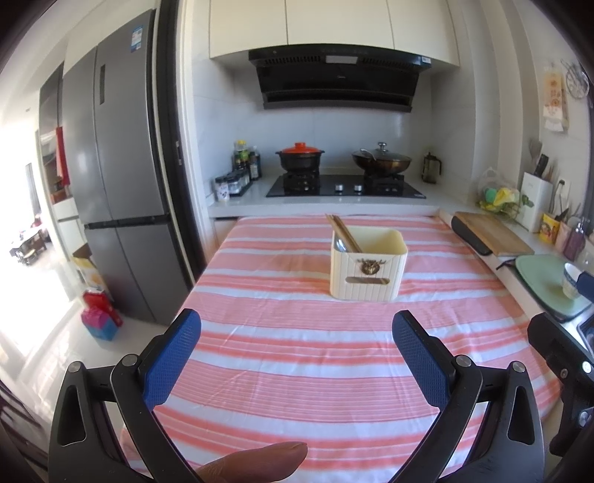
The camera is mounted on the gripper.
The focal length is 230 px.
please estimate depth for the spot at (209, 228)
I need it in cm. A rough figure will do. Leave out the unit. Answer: 97
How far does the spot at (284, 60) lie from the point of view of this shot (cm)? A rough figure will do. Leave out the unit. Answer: 84
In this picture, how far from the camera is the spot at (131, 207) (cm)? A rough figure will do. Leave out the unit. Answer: 91
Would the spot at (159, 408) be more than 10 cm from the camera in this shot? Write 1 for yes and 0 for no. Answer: 1
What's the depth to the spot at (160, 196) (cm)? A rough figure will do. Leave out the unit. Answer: 87
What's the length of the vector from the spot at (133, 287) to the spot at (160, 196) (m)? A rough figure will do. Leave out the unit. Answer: 0.72
